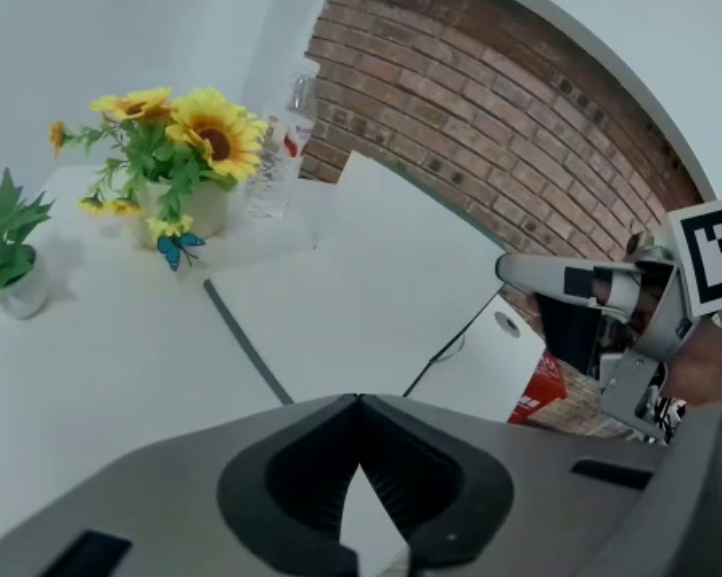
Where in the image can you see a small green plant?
[5, 257]

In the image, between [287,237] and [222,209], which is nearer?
[222,209]

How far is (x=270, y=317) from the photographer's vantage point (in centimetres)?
23.0

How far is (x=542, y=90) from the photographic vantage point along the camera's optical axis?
0.453 metres

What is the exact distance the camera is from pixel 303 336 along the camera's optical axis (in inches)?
9.06

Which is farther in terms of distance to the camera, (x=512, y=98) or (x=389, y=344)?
(x=512, y=98)

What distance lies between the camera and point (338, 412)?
0.282ft

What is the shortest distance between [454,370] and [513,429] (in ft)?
0.791

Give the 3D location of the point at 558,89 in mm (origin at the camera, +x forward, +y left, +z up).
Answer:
(434, -555, 552)

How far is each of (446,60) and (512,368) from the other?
0.763m

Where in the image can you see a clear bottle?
(280, 153)

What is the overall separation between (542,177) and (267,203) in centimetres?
76.0

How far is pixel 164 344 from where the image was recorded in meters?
0.165

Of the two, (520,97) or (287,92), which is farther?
(520,97)

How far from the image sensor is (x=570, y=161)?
0.532 meters

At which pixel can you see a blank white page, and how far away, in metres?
[352, 283], 0.317 metres

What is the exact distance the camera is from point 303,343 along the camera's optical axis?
8.85 inches

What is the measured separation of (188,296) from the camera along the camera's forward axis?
20.6 cm

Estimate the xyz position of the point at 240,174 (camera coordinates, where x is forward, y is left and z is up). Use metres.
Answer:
(0.202, 0.115, 0.107)

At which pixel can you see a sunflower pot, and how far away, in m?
(182,179), 0.164 m

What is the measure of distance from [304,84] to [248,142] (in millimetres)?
107
